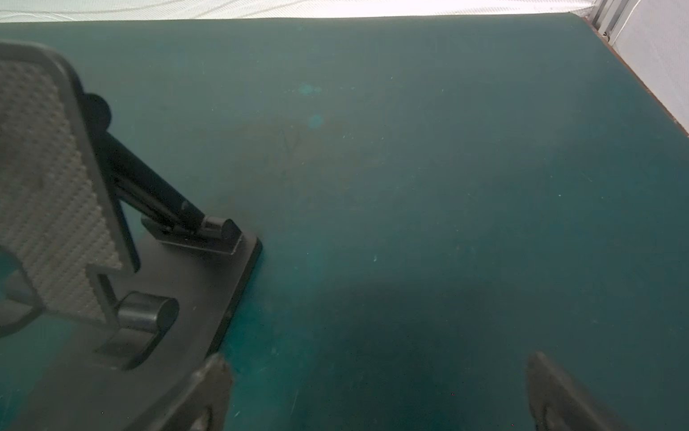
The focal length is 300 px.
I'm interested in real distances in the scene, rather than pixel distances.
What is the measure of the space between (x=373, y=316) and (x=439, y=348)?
3.7cm

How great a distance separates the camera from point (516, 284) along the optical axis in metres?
0.167

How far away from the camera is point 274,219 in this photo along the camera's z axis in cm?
20.5

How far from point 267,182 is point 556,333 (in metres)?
0.197

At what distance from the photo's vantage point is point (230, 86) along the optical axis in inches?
11.38

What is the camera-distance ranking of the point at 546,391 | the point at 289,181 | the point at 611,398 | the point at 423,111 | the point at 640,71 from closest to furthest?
the point at 546,391 < the point at 611,398 < the point at 289,181 < the point at 423,111 < the point at 640,71

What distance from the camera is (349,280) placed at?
0.583ft

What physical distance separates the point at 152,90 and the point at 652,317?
405 millimetres

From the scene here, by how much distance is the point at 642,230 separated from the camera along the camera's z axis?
17.6 cm

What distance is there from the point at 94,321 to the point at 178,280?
0.154 feet

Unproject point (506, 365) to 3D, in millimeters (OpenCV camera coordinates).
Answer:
(81, 70, 147)

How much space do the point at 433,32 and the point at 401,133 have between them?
0.535 ft

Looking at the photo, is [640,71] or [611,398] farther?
[640,71]

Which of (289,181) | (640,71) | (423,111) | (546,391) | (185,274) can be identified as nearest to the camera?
(546,391)

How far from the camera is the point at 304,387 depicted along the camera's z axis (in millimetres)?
152

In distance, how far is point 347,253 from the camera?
0.188 m

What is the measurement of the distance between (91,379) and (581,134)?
34.3 centimetres

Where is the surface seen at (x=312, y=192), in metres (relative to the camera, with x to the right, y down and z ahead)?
(-0.021, -0.016, 0.215)

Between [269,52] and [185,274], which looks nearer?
[185,274]

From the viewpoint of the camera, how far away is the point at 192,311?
17.1 centimetres

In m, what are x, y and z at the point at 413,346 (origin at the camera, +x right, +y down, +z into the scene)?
(0.036, 0.063, 0.156)

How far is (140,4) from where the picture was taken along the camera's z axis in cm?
37.5

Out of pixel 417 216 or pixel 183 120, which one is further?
pixel 183 120
